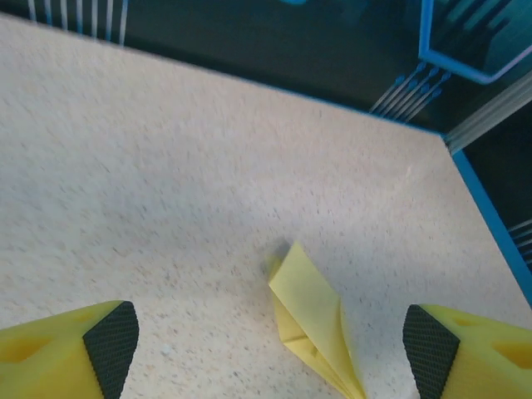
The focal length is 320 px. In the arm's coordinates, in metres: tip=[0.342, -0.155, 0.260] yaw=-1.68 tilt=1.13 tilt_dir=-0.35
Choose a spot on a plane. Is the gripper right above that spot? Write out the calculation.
Plane: pixel (312, 319)
Going straight down, the gripper lands at: (141, 384)
Error right in the image ≈ 0.178 m
Error up in the image ≈ 0.077 m
Image right, in the arm's axes = (cos(yaw), sin(yaw)) = (cos(-1.68), sin(-1.68)) = (-0.109, -0.994)
Image up, in the arm's axes = (-sin(yaw), cos(yaw)) = (0.994, -0.109)
Move = error right · image right + error up · image up = 0.178 · (-0.109, -0.994) + 0.077 · (0.994, -0.109) = (0.057, -0.185) m
Goal = tip + move = (0.342, -0.155) + (0.057, -0.185) = (0.399, -0.340) m
Distance to move = √(0.057² + (-0.185)²) = 0.194 m
Lined up (within 0.02 m)? 0.194 ≥ 0.02, so no
